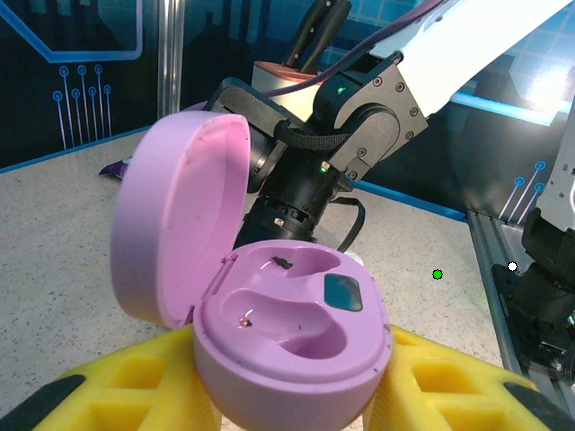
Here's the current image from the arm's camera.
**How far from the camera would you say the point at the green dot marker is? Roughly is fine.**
Looks like 50 cm.

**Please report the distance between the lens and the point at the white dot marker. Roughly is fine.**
Depth: 55 cm.

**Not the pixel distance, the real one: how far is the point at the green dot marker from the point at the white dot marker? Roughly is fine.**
approx 16 cm

